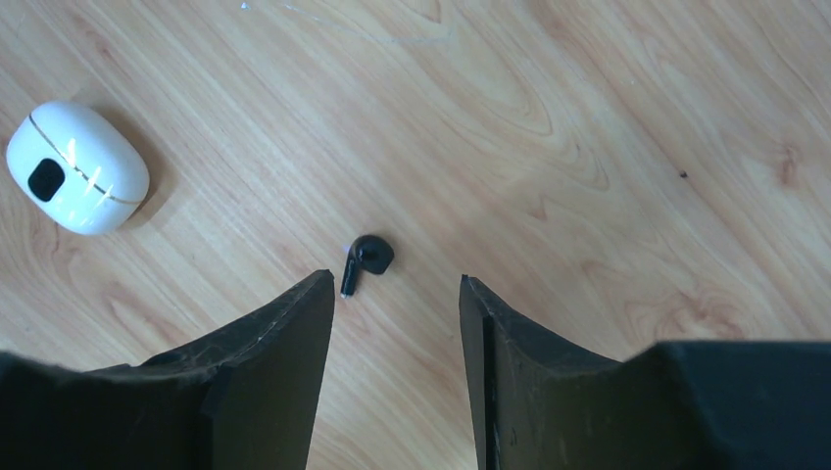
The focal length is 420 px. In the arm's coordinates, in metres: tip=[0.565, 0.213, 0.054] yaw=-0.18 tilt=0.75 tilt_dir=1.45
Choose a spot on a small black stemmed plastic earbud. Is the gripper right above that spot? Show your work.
Small black stemmed plastic earbud: pixel (370, 257)
Spot straight below the gripper: (403, 264)
Offset right in the picture ≈ -0.013 m
Offset up in the picture ≈ 0.004 m
Picture right, in the arm's axes = (cos(yaw), sin(yaw)) = (cos(-0.18), sin(-0.18)) = (0.984, -0.179)
Picture up, in the arm's axes = (-sin(yaw), cos(yaw)) = (0.179, 0.984)
Move = offset right × picture right + offset up × picture up = -0.013 × (0.984, -0.179) + 0.004 × (0.179, 0.984) = (-0.012, 0.006) m
Goal = tip + move = (0.565, 0.213) + (-0.012, 0.006) = (0.553, 0.219) m
Distance to move = √((-0.012)² + 0.006²) = 0.013 m
Lined up (within 0.02 m)? 0.013 < 0.02, so yes
